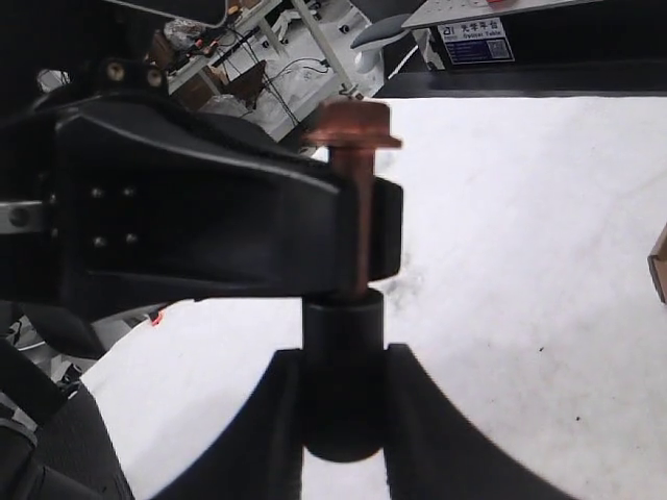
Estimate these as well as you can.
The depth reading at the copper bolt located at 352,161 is 0.102 m.
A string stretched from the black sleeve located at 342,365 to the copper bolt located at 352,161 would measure 0.041 m.
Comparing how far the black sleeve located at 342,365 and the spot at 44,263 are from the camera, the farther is the spot at 44,263.
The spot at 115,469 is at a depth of 0.503 m.
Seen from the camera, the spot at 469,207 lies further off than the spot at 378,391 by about 0.380 m.
